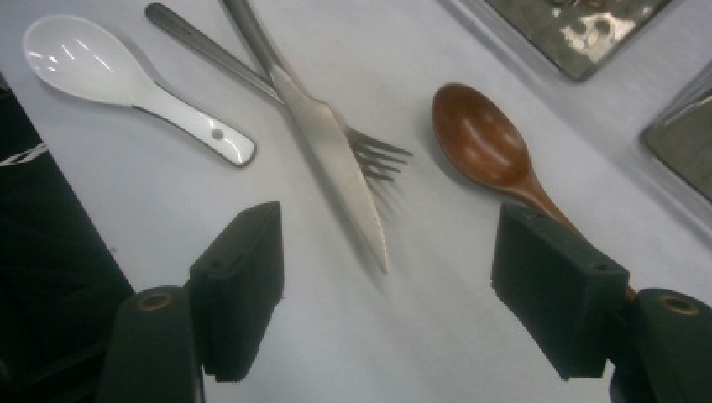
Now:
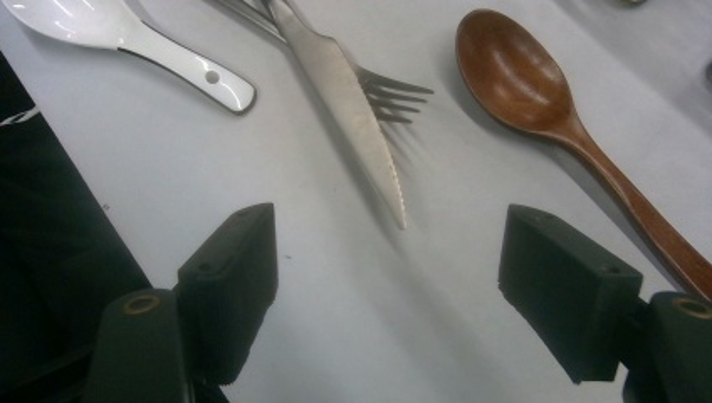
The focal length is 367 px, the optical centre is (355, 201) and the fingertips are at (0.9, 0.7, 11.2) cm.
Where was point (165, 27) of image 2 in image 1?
[174, 87]
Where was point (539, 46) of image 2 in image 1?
[502, 114]
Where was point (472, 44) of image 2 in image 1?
[446, 112]
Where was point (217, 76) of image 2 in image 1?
[222, 133]
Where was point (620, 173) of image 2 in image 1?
[570, 224]
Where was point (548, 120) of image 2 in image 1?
[510, 177]
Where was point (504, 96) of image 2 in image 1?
[473, 156]
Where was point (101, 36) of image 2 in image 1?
[116, 94]
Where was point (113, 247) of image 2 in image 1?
[112, 285]
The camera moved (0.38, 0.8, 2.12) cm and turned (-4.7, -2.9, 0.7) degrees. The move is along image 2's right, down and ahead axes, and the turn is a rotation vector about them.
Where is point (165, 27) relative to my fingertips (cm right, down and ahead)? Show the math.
In image 1: (174, 87)
Lens distortion: small
Corrected for the turn = (174, 87) rotated by (4.7, 2.9, -0.7) degrees = (190, 58)
Shift in y = 58 - 27 = 31 px
Pixels from centre = 58 - 201 = -143 px
Depth = (focal length * move down - pixels from centre * move ahead) / shift = (367 * 0.8 - (-143) * 2.12) / 31 = (293.6 - (-303.16)) / 31 = 596.76 / 31 = 19.3 cm
Right of the camera: about -10.1 cm
Down from the camera: about -9.3 cm
Offset = (right, down, depth) - fingertips = (-10.1, -9.3, 19.3) - (0.9, 0.7, 11.2) = (-11.0, -10.0, 8.1) cm
Between the fingers? no
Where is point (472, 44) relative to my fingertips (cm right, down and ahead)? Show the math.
In image 1: (446, 112)
Lens distortion: small
Corrected for the turn = (446, 112) rotated by (4.7, 2.9, -0.7) degrees = (467, 77)
Shift in y = 77 - 44 = 33 px
Pixels from centre = 77 - 201 = -124 px
Depth = (focal length * move down - pixels from centre * move ahead) / shift = (367 * 0.8 - (-124) * 2.12) / 33 = (293.6 - (-262.88)) / 33 = 556.48 / 33 = 16.9 cm
Right of the camera = (x - centre x) * depth / focal length = (472 - 355) * 16.9 / 367 = 5.4 cm
Down from the camera = (y - centre y) * depth / focal length = (44 - 201) * 16.9 / 367 = -7.2 cm
Offset = (right, down, depth) - fingertips = (5.4, -7.2, 16.9) - (0.9, 0.7, 11.2) = (4.5, -7.9, 5.7) cm
Between the fingers? no
